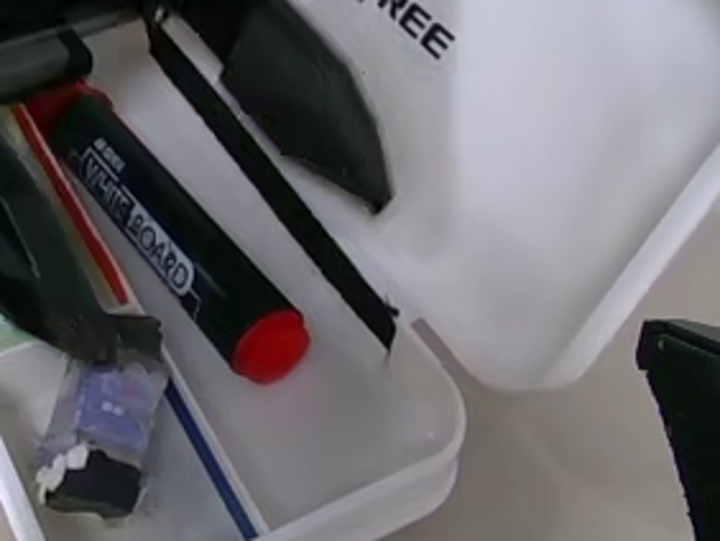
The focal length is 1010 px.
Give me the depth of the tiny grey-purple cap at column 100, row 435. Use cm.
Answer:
It's roughly 18 cm from the lens.
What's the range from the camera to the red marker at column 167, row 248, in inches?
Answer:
Approximately 8 in.
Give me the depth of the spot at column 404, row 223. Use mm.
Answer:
Depth: 211 mm.
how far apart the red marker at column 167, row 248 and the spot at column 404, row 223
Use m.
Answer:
Around 0.05 m.
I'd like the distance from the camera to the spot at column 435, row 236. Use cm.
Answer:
Roughly 20 cm from the viewpoint.
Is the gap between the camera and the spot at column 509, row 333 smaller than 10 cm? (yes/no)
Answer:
No.
